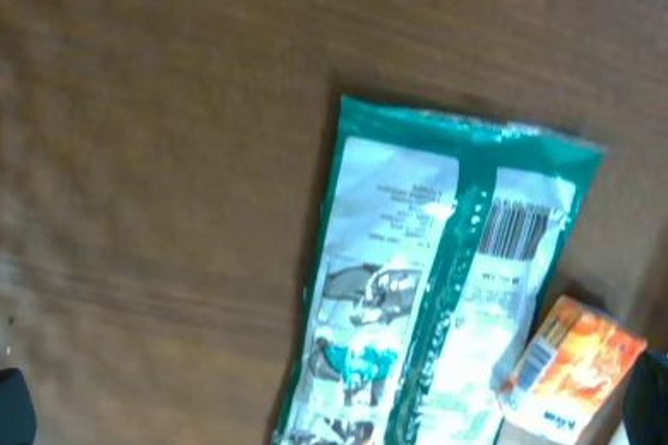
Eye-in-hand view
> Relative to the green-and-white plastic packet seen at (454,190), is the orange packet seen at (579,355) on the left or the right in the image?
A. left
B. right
B
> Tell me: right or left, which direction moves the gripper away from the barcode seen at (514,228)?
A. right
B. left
B
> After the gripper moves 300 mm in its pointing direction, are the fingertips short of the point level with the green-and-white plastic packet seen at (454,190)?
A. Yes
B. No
B
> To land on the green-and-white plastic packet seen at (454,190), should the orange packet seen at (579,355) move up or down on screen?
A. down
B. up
B
